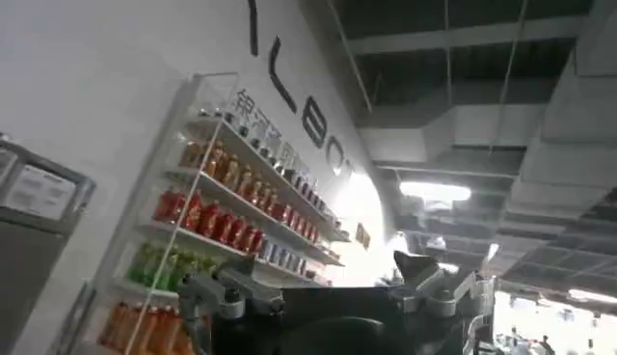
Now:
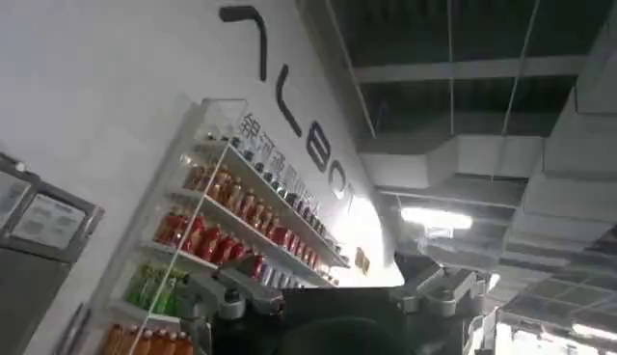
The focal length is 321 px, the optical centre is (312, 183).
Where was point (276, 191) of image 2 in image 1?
[273, 167]
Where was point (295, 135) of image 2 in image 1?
[290, 111]
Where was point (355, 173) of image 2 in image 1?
[352, 148]
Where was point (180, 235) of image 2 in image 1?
[179, 213]
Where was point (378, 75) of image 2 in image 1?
[373, 46]
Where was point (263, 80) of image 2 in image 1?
[255, 55]
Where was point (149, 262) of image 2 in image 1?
[150, 241]
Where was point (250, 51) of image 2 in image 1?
[239, 24]
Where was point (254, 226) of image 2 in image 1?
[252, 202]
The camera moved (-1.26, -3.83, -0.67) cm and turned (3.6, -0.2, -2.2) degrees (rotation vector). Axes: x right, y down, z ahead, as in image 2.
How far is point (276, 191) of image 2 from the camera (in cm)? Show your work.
In image 1: (273, 167)
Lens distortion: small
Without the rotation = (273, 167) rotated by (-3.6, 0.2, 2.2) degrees = (274, 186)
Parallax in y = 186 − 191 = -5 px, too small to triangulate
Depth by eye ≈ 231.1 cm
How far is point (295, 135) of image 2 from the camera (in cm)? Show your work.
In image 1: (290, 111)
Lens distortion: small
Without the rotation = (290, 111) rotated by (-3.6, 0.2, 2.2) degrees = (294, 131)
Parallax in y = 131 − 135 = -4 px, too small to triangulate
Depth by eye ≈ 326.9 cm
